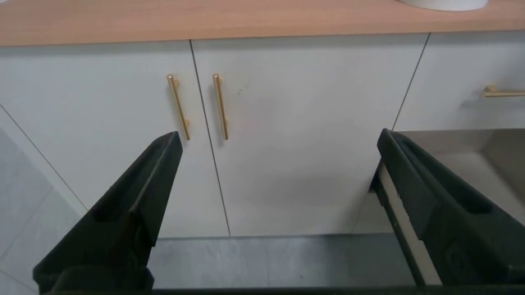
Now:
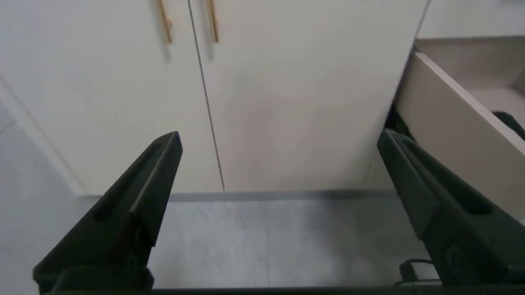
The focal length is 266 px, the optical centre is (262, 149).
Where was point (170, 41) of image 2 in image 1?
[188, 138]
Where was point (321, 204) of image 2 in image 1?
[316, 242]
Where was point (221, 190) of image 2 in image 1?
[227, 235]
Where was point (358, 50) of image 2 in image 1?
[345, 138]
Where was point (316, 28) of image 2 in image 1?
[309, 125]
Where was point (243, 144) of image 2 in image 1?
[247, 202]
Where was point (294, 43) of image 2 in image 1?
[291, 135]
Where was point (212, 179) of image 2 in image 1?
[219, 227]
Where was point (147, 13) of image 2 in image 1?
[169, 117]
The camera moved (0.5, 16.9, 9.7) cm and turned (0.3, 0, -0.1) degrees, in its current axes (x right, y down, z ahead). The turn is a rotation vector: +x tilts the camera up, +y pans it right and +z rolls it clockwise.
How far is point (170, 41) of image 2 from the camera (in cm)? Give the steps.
Match in image 1: (188, 138)
Lens distortion: small
Without the rotation = (188, 138) rotated by (-0.3, 0, 0.1) degrees = (188, 139)
Shift in y = 139 - 41 = 98 px
Pixels from centre = 139 - 149 = -10 px
Depth = (focal length * move down - pixels from centre * move ahead) / shift = (266 * 16.9 - (-10) * 9.7) / 98 = (4495.4 - (-97)) / 98 = 4592.4 / 98 = 46.9 cm
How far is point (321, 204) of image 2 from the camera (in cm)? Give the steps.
Match in image 1: (316, 242)
Lens distortion: small
Without the rotation = (316, 242) rotated by (-0.3, 0, 0.1) degrees = (316, 244)
Shift in y = 244 - 204 = 40 px
Pixels from centre = 244 - 149 = 95 px
Depth = (focal length * move down - pixels from centre * move ahead) / shift = (266 * 16.9 - 95 * 9.7) / 40 = (4495.4 - 921.5) / 40 = 3573.9 / 40 = 89.3 cm
